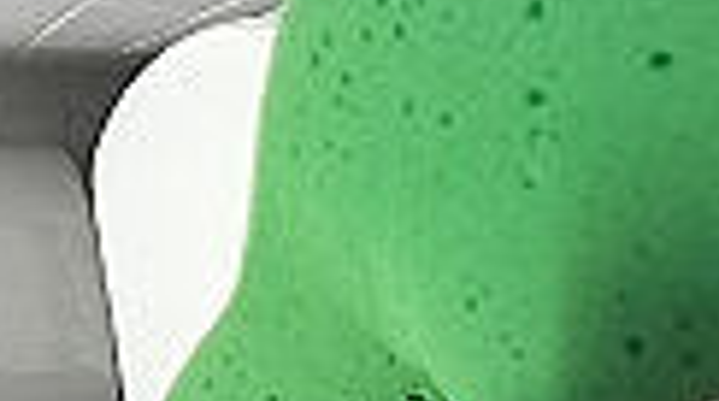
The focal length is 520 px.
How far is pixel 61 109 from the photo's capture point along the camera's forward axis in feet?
2.097

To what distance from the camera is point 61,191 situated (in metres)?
0.539

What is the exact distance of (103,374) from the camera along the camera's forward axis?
0.554m

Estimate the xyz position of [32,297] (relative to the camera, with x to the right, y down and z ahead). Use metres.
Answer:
(-0.311, 0.093, 0.517)

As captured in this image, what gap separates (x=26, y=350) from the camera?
513 millimetres

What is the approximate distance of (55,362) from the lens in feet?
1.732

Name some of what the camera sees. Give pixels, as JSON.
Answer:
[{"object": "white lid", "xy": [185, 203]}, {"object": "sponge", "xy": [568, 173]}]

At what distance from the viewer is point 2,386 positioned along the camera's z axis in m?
0.504

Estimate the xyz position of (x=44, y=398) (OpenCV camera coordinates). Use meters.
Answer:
(-0.303, 0.191, 0.525)

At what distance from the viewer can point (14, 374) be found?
0.509 metres

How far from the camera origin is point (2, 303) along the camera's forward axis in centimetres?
50.3
